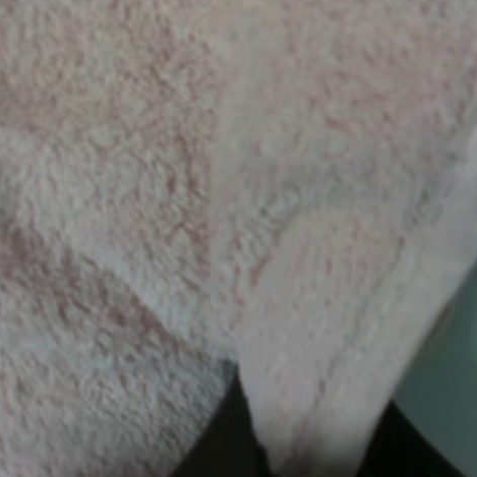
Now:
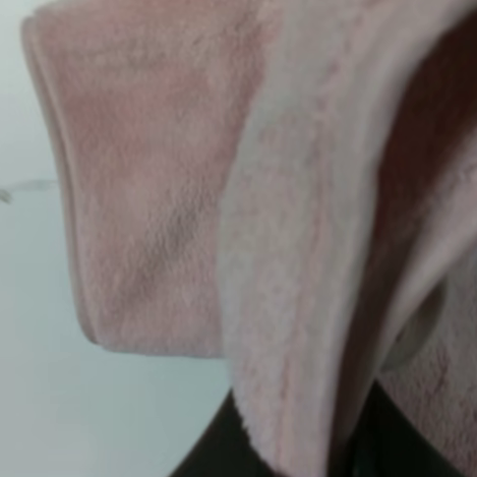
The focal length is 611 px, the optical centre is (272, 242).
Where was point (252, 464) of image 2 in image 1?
on the gripper
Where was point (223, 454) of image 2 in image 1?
on the gripper
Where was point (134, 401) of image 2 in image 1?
out of view
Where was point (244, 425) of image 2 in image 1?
on the gripper
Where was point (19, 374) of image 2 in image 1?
out of view
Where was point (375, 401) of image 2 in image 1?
on the gripper
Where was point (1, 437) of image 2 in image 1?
out of view
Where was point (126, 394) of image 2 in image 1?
out of view
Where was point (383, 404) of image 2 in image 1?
on the gripper
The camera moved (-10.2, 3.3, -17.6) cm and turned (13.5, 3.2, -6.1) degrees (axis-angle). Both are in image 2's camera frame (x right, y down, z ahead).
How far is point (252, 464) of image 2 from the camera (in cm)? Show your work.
In image 1: it moves with the camera, so can't triangulate
Depth by eye: about 8.3 cm
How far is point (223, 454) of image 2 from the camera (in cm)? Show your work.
In image 1: it moves with the camera, so can't triangulate
Depth by eye: about 8.5 cm
